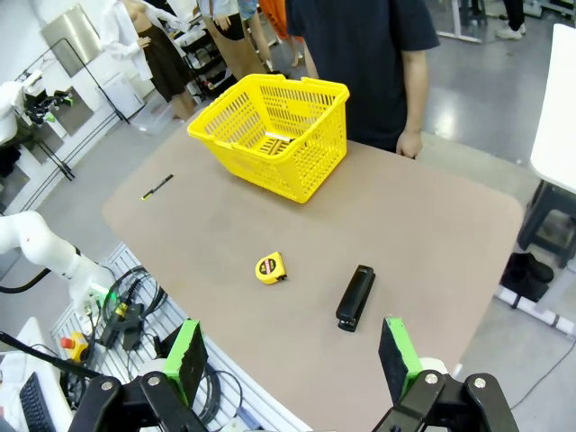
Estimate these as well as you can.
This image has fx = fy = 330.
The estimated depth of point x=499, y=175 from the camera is 1688 millimetres.
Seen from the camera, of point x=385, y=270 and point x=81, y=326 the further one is point x=81, y=326.
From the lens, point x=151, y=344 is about 840 millimetres away.
